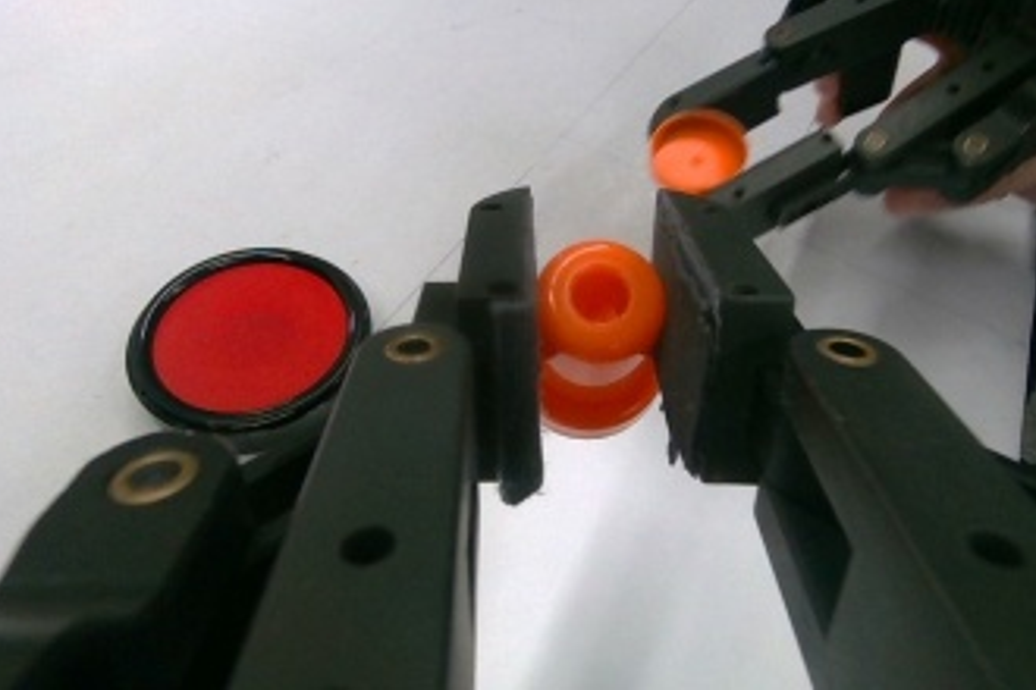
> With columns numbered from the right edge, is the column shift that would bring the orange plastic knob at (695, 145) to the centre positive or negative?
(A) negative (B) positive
B
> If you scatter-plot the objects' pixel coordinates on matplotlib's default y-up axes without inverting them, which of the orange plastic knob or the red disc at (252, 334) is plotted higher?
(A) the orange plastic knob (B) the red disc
B
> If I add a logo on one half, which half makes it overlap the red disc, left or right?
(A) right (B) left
B
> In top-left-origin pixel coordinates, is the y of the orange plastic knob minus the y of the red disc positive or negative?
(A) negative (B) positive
A
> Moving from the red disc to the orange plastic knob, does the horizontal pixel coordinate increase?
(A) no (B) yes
B
